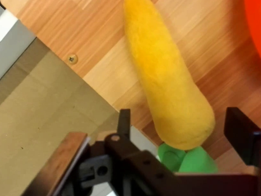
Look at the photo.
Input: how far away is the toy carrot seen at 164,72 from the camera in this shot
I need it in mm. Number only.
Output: 141
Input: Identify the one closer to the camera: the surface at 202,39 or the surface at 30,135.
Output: surface at 202,39
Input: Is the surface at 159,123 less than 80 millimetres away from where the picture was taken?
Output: no
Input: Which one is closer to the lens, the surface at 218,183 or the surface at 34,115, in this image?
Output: surface at 218,183
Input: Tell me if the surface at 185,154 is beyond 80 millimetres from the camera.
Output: yes
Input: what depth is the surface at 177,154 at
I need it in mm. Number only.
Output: 159
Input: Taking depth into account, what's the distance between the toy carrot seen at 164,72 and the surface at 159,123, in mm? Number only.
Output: 33
